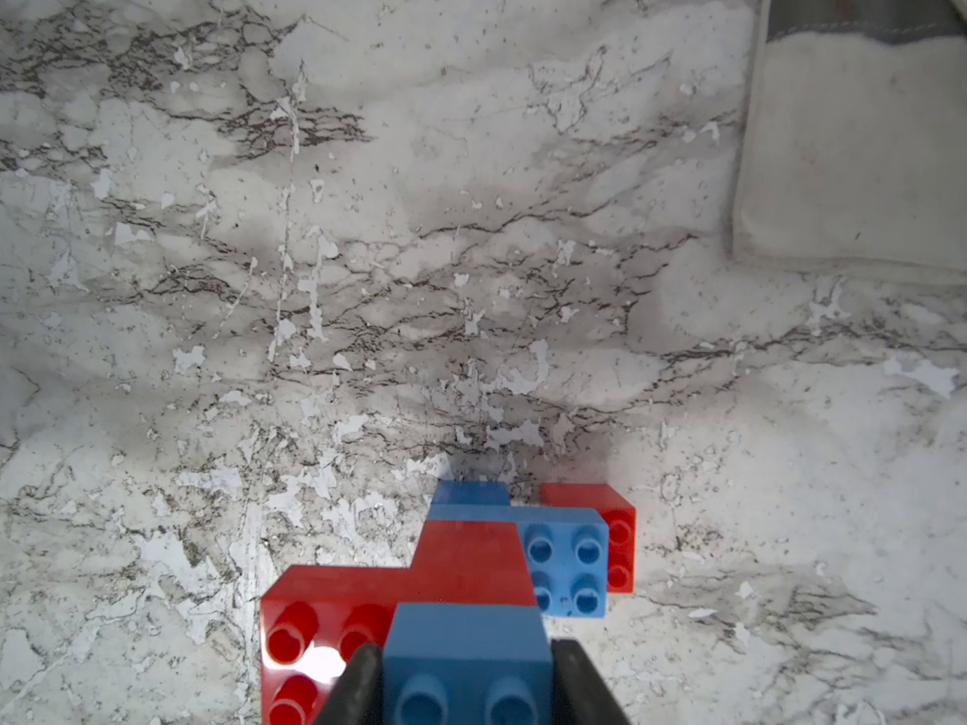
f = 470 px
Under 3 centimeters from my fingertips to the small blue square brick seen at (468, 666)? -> Yes.
